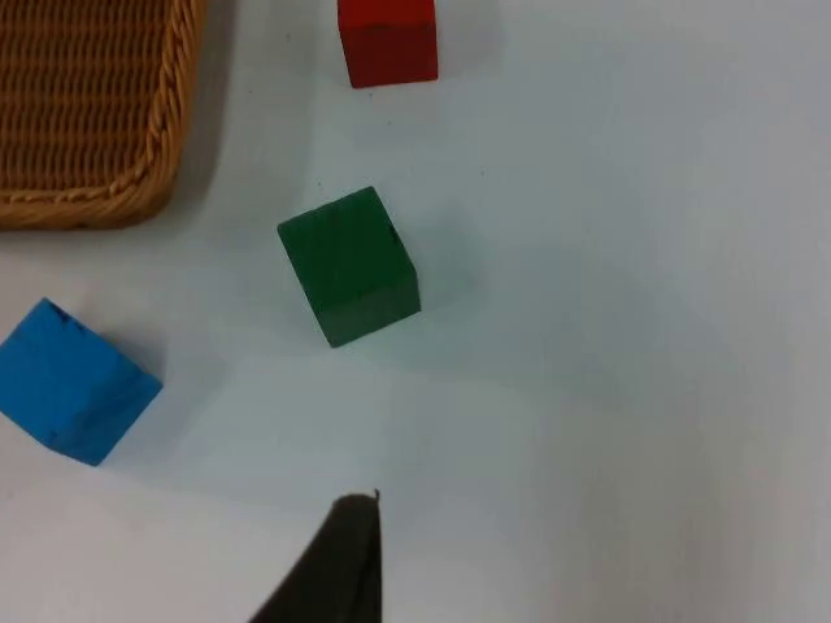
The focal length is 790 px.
Coming at the green cube seen at (348, 266) from the same side as the blue cube seen at (69, 379): is that the right or left in the camera image? -> Left.
If the blue cube seen at (69, 379) is towed to the right on screen, is it being pulled toward the green cube seen at (348, 266)? -> Yes.
